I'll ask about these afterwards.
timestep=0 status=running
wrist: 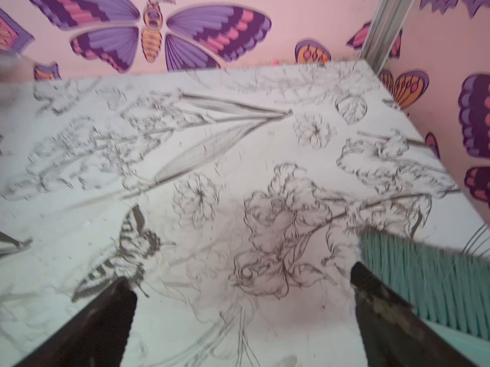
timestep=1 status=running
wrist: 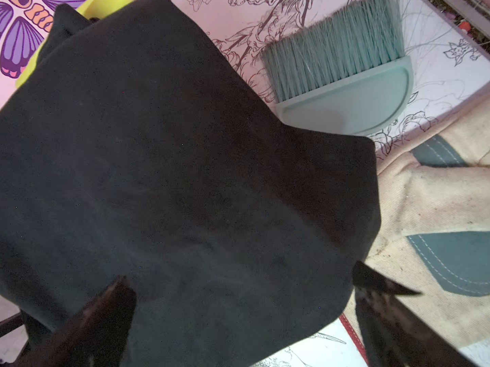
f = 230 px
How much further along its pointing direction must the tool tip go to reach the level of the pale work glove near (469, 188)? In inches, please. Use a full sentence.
Depth-wise, along the approach, the pale work glove near (469, 188) lies in front of the fingers by 3.0 inches.
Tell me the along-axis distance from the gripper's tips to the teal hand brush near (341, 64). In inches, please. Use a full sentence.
The remaining forward travel before the fingers are even with the teal hand brush near (341, 64) is 6.6 inches.
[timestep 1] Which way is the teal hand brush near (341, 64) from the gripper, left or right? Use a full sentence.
Relative to the end effector, the teal hand brush near (341, 64) falls on the right.
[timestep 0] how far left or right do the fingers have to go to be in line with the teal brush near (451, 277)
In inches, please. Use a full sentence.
Relative to the jaws, the side-to-side position of the teal brush near (451, 277) is 7.0 inches right.
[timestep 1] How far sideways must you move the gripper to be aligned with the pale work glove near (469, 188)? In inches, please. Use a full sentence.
The sideways correction needed to align the end effector with the pale work glove near (469, 188) is 6.4 inches right.
